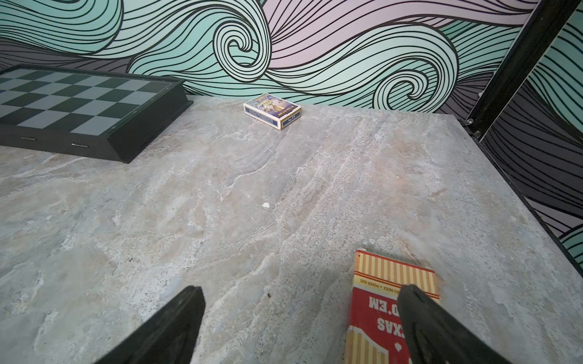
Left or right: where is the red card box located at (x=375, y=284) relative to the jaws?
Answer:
right
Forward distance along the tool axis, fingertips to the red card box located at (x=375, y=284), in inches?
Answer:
1.9in more.
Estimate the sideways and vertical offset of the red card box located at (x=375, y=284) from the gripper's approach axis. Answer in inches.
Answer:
It's 2.4in to the right and 2.1in down.
